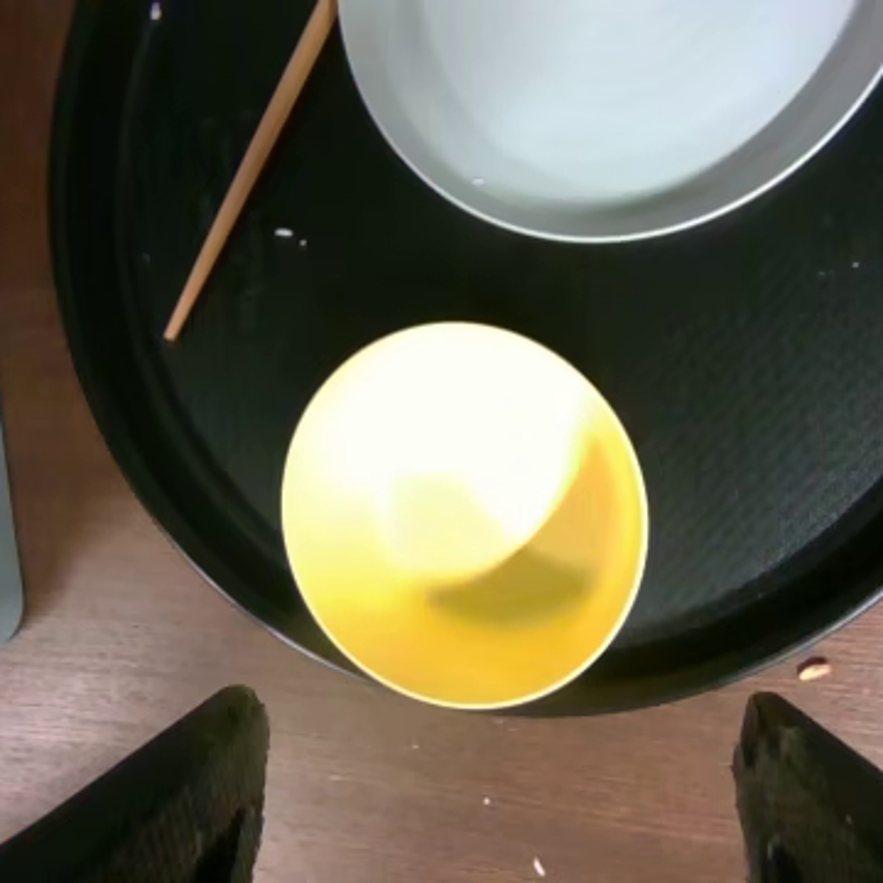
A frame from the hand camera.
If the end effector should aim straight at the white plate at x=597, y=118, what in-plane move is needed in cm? 3.3 right, then 5.8 up
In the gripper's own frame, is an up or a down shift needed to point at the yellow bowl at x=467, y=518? down
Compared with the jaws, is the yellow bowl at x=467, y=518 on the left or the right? left
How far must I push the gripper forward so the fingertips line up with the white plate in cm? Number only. 22.1
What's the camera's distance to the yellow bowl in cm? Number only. 28.7
